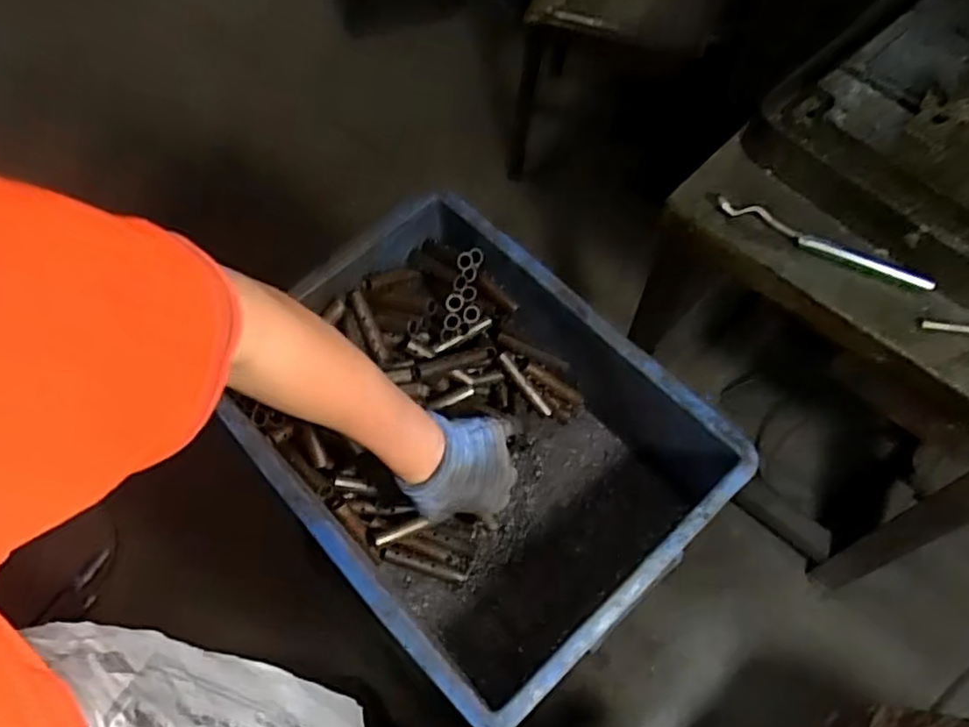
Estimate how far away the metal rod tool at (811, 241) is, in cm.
77.9
